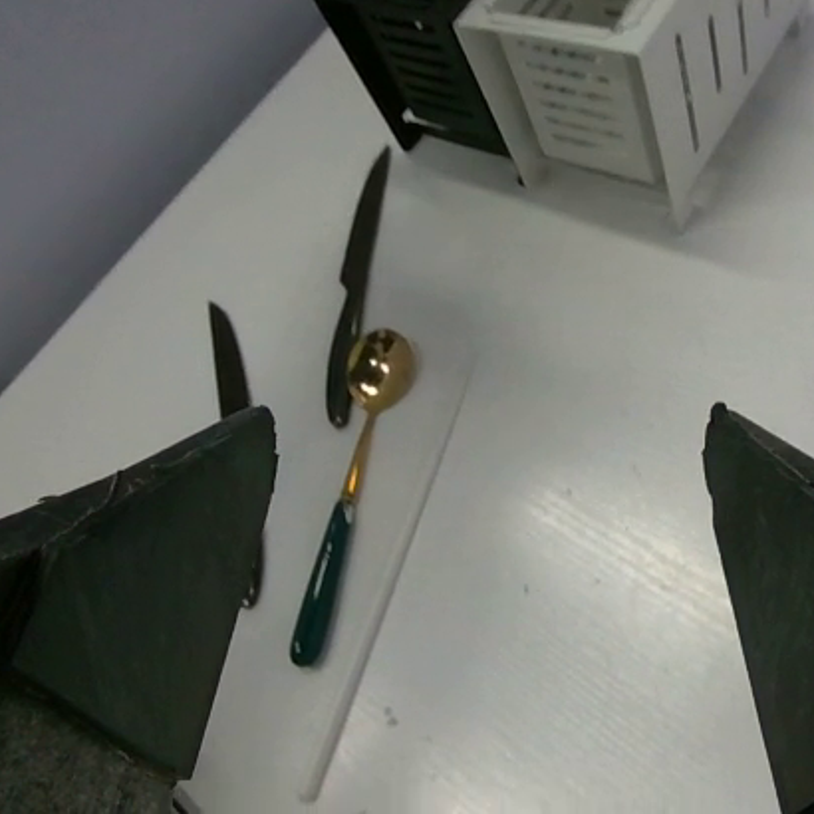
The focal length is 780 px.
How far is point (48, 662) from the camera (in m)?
0.08
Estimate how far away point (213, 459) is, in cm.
11.9
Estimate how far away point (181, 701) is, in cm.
10.8
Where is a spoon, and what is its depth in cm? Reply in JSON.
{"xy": [382, 358], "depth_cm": 43.7}
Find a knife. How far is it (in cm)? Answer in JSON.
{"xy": [354, 276], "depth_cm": 49.9}
